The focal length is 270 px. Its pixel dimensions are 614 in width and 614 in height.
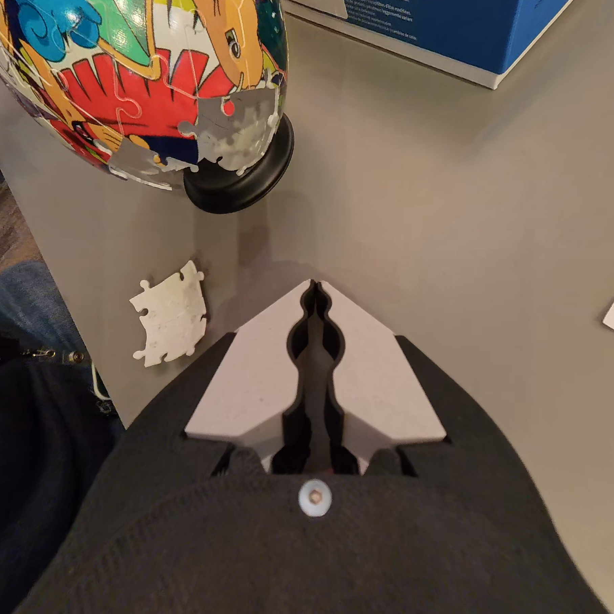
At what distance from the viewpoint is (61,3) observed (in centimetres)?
8.5

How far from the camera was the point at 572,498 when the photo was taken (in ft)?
0.327

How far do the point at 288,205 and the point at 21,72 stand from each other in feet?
0.391

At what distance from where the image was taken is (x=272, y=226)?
17.8cm

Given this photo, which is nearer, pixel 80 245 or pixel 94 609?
pixel 94 609

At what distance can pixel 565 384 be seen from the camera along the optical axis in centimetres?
10.9

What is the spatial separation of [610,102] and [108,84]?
21.7cm

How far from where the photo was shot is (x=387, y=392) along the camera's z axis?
74 millimetres

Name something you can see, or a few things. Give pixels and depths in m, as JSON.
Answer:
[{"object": "puzzle ball", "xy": [136, 73], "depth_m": 0.096}, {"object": "grey table", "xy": [446, 231], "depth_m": 0.140}]

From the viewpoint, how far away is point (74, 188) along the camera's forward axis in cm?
26.2

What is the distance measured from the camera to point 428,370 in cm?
8.1

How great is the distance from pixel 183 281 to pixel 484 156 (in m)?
0.192

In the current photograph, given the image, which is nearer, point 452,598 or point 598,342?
point 452,598

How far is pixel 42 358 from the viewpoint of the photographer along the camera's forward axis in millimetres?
261

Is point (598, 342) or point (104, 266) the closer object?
point (598, 342)

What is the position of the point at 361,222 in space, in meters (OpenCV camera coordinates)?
(0.031, -0.049, 0.157)

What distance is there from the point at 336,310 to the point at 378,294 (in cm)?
4.5

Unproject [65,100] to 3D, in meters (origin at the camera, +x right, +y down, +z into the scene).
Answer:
(-0.087, -0.075, 0.102)
